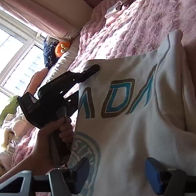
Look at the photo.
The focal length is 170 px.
measured depth of the spot at pixel <5, 43> (meters)	2.16
camera-to-spot at pixel <79, 40> distance (meters)	1.82
farther object (the spot at pixel <70, 76> | the spot at pixel <7, 20>)	spot at pixel <7, 20>
distance from camera to the spot at pixel <67, 13> (meters)	1.90
the spot at pixel <107, 116> z-depth (meters)	0.30
the spot at pixel <144, 160> depth estimate (meters)	0.16
